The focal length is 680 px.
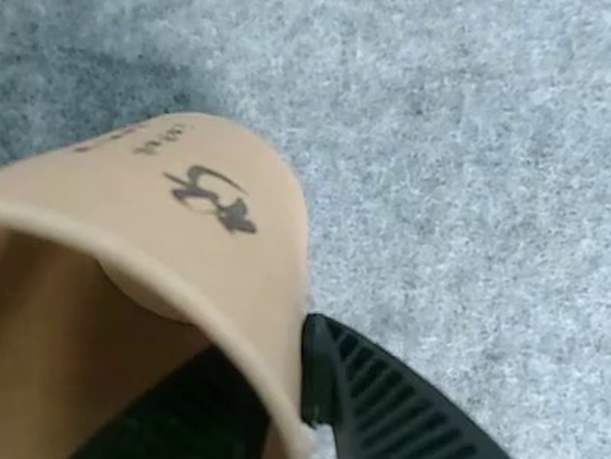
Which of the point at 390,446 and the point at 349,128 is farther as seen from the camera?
the point at 349,128

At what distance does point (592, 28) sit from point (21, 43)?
165 mm

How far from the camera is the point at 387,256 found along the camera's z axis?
7.97 inches

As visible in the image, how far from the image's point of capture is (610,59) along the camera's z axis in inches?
7.80

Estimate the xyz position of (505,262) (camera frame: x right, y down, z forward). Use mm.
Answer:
(60, 10, 203)

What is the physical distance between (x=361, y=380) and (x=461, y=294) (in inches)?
3.94

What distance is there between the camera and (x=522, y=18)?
19.7cm

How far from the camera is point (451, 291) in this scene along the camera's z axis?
0.668 feet

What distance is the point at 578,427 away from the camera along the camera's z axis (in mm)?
209

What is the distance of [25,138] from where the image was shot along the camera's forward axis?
0.649 feet

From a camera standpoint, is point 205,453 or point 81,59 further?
point 81,59

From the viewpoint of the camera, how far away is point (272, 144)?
198 millimetres

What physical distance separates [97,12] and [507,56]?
0.118 m

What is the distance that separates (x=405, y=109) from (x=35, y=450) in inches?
5.04

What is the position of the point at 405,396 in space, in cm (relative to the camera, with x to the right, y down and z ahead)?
(1.5, 2.6, 10.6)

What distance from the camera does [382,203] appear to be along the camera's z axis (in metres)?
0.201

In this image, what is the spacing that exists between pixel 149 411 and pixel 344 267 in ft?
0.360

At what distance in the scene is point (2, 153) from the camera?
0.652ft

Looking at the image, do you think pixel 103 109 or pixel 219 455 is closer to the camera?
pixel 219 455

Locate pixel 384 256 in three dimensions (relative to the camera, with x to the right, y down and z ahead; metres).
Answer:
(0.023, 0.008, 0.202)
